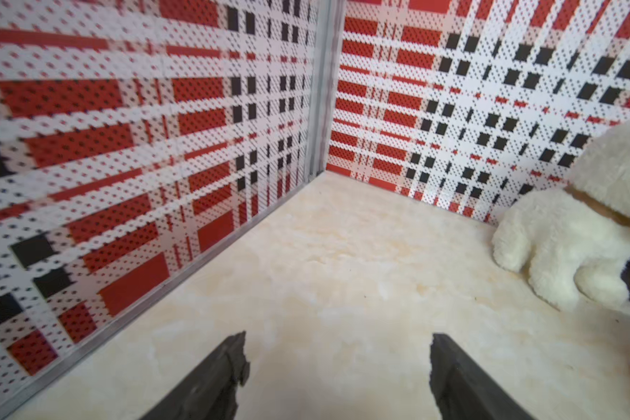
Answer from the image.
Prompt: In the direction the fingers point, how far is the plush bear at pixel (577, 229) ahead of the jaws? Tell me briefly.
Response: Approx. 7.5 in.

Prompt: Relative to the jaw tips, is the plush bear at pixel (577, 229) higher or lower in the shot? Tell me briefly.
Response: In the shot, the plush bear at pixel (577, 229) appears higher than the jaw tips.

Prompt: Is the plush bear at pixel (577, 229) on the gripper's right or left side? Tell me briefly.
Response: I'd say right.

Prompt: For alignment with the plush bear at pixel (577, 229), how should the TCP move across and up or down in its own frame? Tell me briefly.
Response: Move 11.7 in to the right and 2.5 in down.

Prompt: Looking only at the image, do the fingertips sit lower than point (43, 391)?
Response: No.

